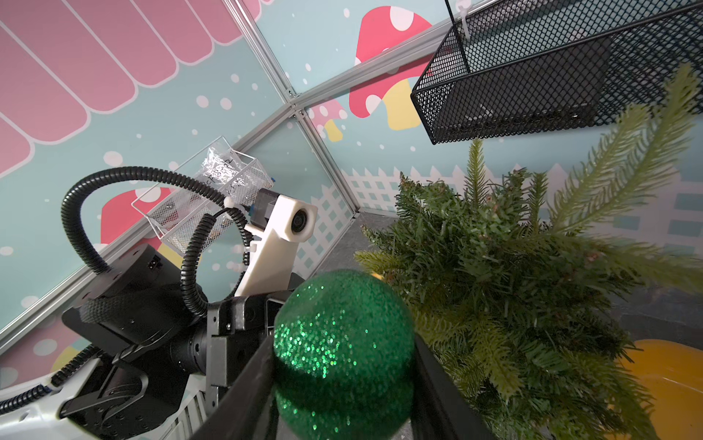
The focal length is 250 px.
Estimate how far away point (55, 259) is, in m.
0.492
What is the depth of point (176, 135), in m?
0.603
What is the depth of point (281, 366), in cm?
7.8
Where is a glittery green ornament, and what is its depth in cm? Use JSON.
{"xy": [342, 336], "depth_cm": 7.6}
